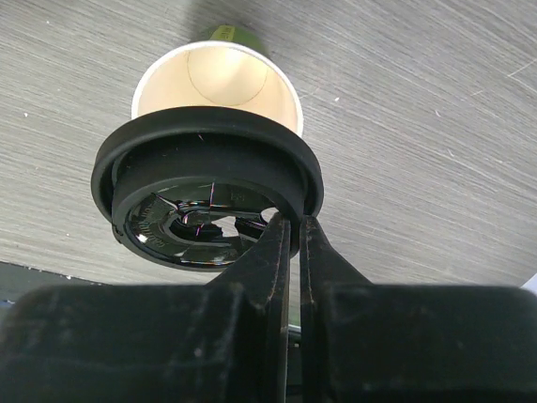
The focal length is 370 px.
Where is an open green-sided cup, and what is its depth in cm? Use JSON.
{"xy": [217, 84], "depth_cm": 28.9}
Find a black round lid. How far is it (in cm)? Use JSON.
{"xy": [207, 188], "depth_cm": 13.1}
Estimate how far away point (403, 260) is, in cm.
43.8
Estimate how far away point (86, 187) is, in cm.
32.9
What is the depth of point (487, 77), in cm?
32.1
